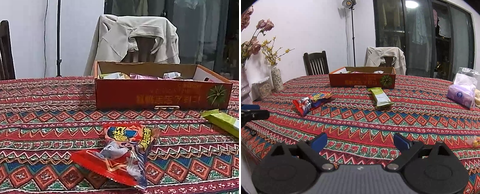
(1) What's the distance to the orange cardboard box at (162, 93) from the camera position? In centimeters, please. Format: JSON
Solution: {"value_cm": 52.6}
(2) Point (222, 183) to the orange cardboard box at (162, 93), how far? In centimeters, please. Format: JSON
Solution: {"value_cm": 27.5}
(3) Estimate depth: the green snack bar at (236, 127). In centimeters, please. Format: JSON
Solution: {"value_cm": 40.4}
(4) Depth-wise, point (11, 161) or point (166, 94): which comes first? Format: JSON
Solution: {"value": "point (11, 161)"}
